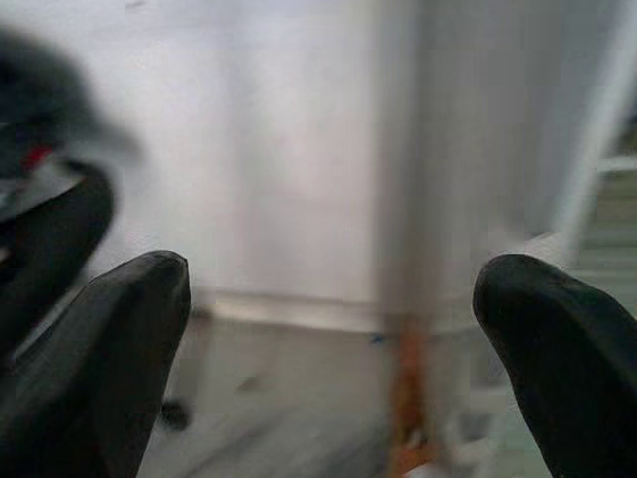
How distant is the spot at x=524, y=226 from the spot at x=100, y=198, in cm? 60.4 centimeters.
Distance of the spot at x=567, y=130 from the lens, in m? 0.173 meters.
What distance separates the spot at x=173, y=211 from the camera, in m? 0.852 meters.
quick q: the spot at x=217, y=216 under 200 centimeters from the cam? Yes.
